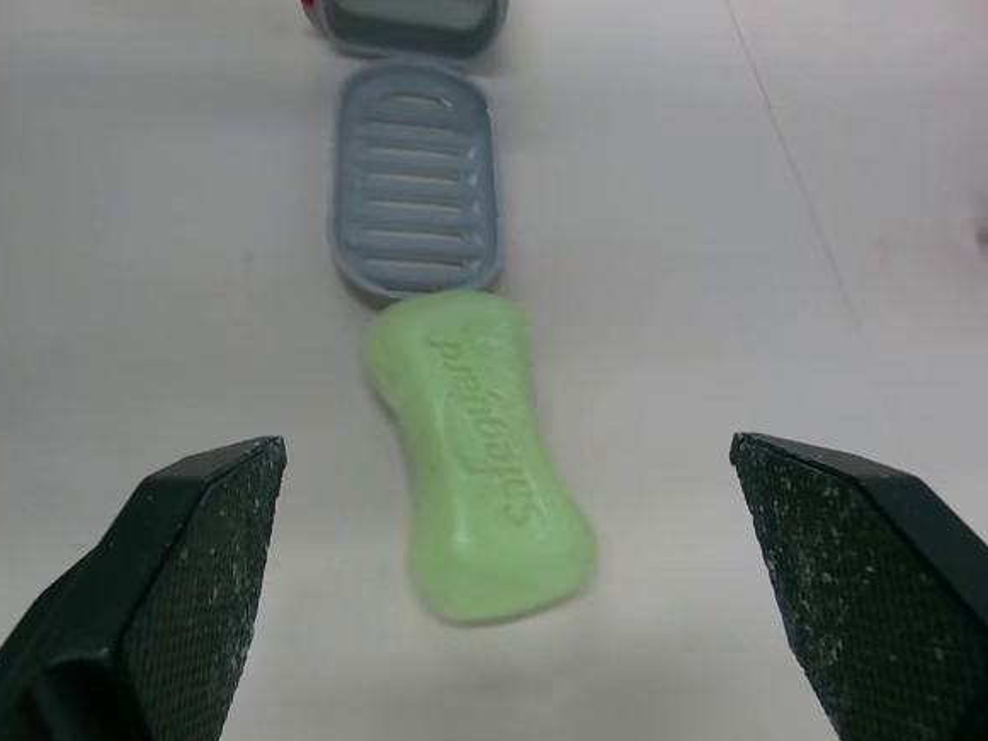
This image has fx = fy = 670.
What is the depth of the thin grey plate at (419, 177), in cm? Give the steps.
Actual size ≈ 5.4 cm
Edge pixels: (336, 184), (496, 172)
Size in the image = sqrt((496 - 336)^2 + (184 - 172)^2) = 160 px
Distance = focal length * actual size / size in the image = 670 * 5.4 / 160 = 22.6 cm
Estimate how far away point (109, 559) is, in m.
0.064
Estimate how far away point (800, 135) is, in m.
0.271
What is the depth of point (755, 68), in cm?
28.0
